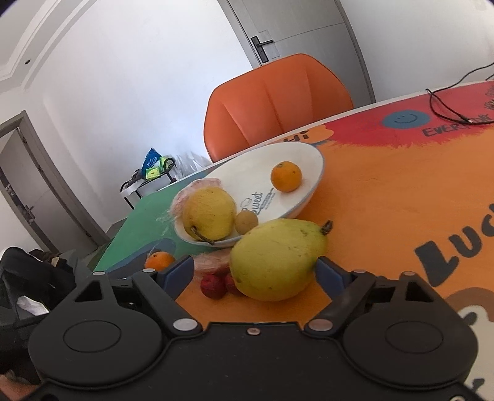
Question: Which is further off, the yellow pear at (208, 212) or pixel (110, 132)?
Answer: Pixel (110, 132)

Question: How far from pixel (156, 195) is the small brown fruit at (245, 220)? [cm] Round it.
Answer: 39 centimetres

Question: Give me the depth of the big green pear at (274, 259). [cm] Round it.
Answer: 15 centimetres

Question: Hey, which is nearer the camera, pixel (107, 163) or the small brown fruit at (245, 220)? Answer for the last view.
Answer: The small brown fruit at (245, 220)

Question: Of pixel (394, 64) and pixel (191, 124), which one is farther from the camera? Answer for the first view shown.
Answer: Pixel (191, 124)

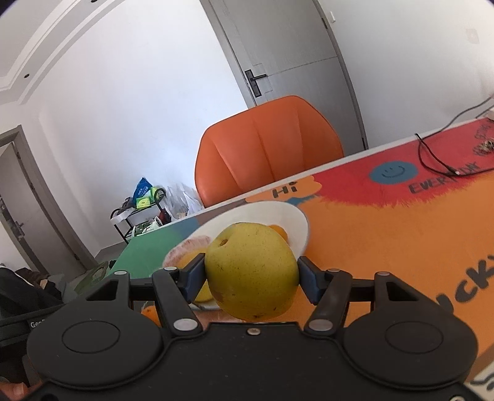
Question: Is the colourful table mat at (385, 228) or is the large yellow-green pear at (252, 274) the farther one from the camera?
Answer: The colourful table mat

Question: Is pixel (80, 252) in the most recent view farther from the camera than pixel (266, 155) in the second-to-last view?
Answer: Yes

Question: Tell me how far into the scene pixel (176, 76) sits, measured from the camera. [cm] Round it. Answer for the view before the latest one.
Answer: 161 centimetres

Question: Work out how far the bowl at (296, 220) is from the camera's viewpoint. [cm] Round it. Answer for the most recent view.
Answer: 30 centimetres

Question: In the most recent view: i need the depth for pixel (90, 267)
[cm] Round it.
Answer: 227 centimetres

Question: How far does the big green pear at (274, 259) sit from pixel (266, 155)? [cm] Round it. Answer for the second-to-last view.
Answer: 23 centimetres

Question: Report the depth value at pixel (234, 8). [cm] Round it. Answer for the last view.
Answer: 133 centimetres

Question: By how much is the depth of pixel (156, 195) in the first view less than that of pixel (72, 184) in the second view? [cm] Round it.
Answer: 147 centimetres

